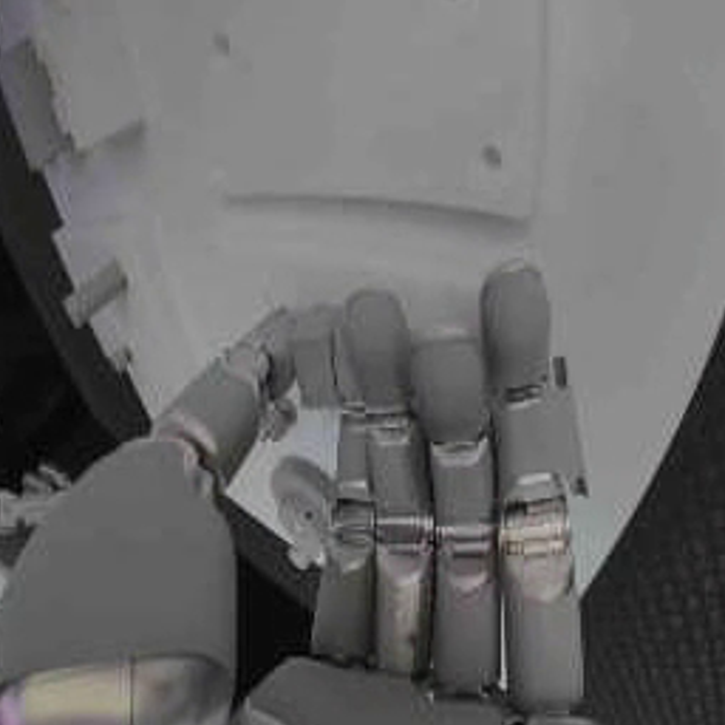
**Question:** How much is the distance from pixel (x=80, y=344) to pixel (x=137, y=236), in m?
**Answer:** 0.321 metres.

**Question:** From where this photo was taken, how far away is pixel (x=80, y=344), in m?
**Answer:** 0.397 metres.

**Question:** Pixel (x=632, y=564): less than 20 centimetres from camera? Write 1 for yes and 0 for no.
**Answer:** 1

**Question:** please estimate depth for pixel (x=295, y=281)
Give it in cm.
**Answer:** 13.5 centimetres.

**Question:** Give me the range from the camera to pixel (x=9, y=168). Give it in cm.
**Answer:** 27.5 centimetres.

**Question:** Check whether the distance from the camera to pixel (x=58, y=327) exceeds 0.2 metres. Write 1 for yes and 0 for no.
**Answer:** 1

